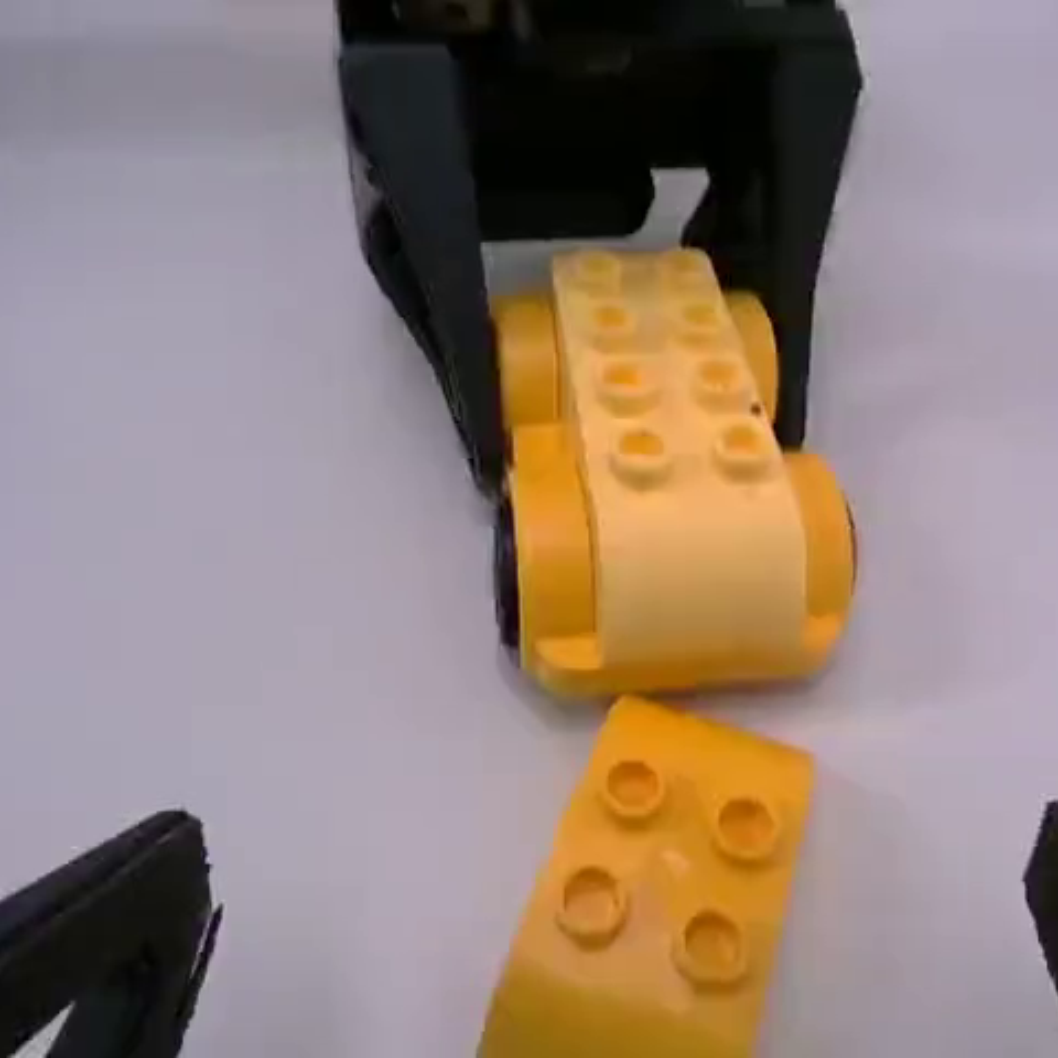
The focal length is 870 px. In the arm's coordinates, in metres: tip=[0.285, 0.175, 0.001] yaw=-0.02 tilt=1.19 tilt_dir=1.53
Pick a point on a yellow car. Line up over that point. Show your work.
Yellow car: at (695, 616)
Going straight down, the gripper lands at: (618, 932)
Offset right in the picture ≈ 0.012 m
Offset up in the picture ≈ 0.045 m
Picture right, in the arm's axes = (cos(yaw), sin(yaw)) = (cos(-0.02), sin(-0.02)) = (1.000, -0.020)
Picture up, in the arm's axes = (-sin(yaw), cos(yaw)) = (0.020, 1.000)
Move = offset right × picture right + offset up × picture up = 0.012 × (1.000, -0.020) + 0.045 × (0.020, 1.000) = (0.013, 0.045) m
Target = tip + move = (0.285, 0.175) + (0.013, 0.045) = (0.298, 0.220) m
Length of the move = √(0.013² + 0.045²) = 0.047 m
Lined up to begin with (within 0.02 m)? 0.047 ≥ 0.02, so no
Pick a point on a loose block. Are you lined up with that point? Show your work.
Loose block: at (651, 884)
Going straight down, the gripper lands at: (618, 932)
Offset right in the picture ≈ 0.004 m
Offset up in the picture ≈ 0.006 m
Picture right, in the arm's axes = (cos(yaw), sin(yaw)) = (cos(-0.02), sin(-0.02)) = (1.000, -0.020)
Picture up, in the arm's axes = (-sin(yaw), cos(yaw)) = (0.020, 1.000)
Move = offset right × picture right + offset up × picture up = 0.004 × (1.000, -0.020) + 0.006 × (0.020, 1.000) = (0.004, 0.006) m
Target = tip + move = (0.285, 0.175) + (0.004, 0.006) = (0.289, 0.181) m
Length of the move = √(0.004² + 0.006²) = 0.007 m
Lined up (within 0.02 m)? 0.007 < 0.02, so yes
